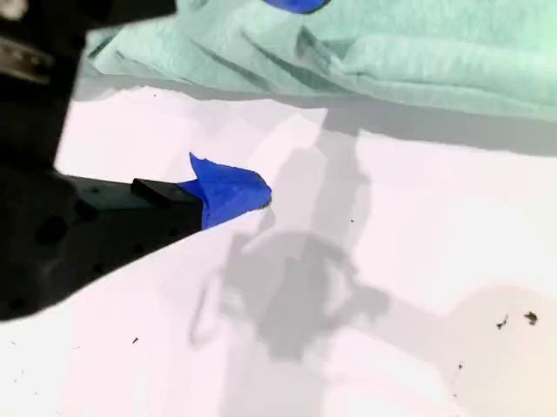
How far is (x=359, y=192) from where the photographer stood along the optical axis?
12.4 centimetres

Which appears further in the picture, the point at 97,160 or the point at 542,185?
the point at 97,160

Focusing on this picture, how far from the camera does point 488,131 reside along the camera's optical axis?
103 mm

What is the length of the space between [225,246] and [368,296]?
7.1cm

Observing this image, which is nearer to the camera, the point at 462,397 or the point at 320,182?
the point at 462,397

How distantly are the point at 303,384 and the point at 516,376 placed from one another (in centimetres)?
6.8

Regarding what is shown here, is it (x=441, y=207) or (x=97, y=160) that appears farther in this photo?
(x=97, y=160)

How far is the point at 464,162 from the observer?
0.106 meters

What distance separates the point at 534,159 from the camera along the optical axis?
9.5 centimetres

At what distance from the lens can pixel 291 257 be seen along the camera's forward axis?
0.448ft

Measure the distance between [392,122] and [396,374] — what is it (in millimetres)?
84

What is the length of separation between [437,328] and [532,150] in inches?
2.30

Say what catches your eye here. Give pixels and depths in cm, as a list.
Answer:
- tabletop (392, 287): 11.2 cm

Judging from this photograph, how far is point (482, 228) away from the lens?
0.100 m

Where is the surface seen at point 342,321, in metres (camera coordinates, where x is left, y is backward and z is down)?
(-0.022, -0.120, 0.038)

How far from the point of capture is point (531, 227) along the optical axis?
9.4 centimetres

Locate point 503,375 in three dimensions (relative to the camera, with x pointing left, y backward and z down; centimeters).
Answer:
(-6.0, -9.2, 4.4)

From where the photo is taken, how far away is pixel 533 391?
8.8 cm
